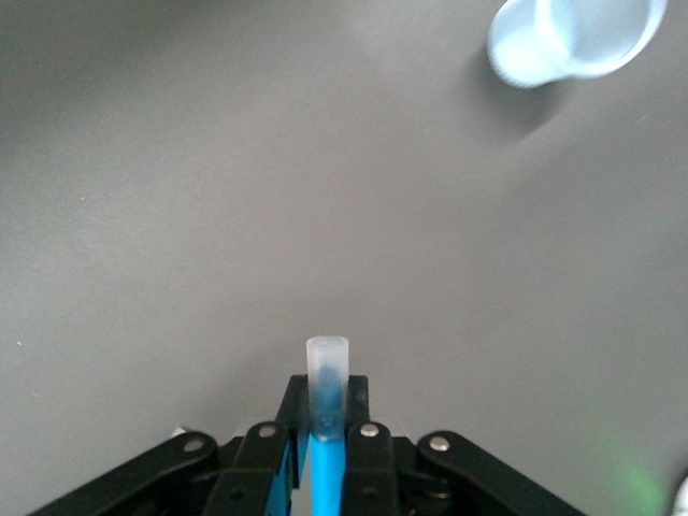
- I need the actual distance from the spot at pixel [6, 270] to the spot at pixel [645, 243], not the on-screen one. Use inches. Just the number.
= 25.2
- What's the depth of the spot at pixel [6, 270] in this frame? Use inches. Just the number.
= 15.3
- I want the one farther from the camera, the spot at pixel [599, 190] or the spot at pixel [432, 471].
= spot at pixel [599, 190]
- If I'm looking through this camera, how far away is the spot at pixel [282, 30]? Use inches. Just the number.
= 14.1
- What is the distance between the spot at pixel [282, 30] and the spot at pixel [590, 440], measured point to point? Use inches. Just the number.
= 22.1
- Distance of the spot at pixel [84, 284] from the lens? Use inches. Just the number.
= 15.6
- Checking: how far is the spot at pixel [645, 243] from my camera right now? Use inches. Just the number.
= 17.2
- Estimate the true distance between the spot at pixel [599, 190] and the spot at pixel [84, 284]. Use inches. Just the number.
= 20.4
